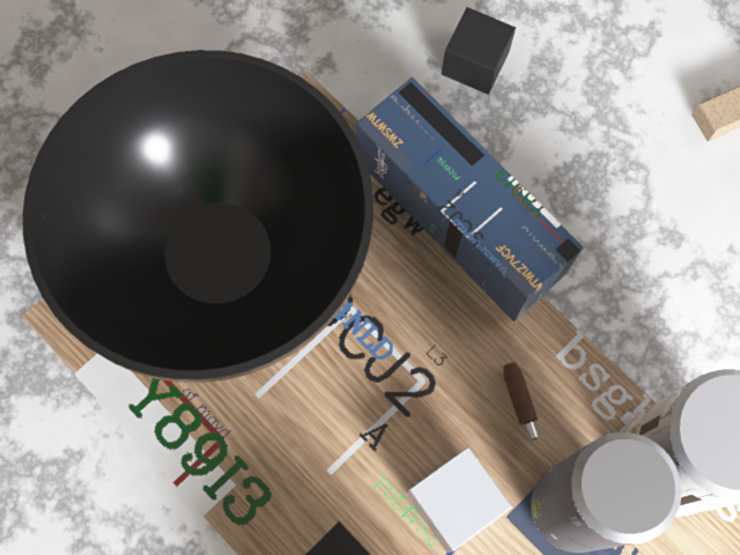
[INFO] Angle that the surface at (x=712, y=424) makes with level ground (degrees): 0
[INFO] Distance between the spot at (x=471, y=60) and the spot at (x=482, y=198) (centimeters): 10.6
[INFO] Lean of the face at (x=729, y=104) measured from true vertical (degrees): 90
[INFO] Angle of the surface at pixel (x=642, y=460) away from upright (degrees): 90
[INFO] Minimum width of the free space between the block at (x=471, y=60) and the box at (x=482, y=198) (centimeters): 3.8
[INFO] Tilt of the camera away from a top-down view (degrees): 17
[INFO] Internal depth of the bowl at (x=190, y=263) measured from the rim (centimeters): 8.3
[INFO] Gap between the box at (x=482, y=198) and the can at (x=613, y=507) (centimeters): 9.2
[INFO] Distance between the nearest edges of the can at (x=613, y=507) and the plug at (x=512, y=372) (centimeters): 1.9
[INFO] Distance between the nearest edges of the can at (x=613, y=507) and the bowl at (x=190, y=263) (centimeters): 14.6
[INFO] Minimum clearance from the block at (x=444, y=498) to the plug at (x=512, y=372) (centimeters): 3.9
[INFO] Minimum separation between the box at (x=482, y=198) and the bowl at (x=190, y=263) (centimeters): 1.6
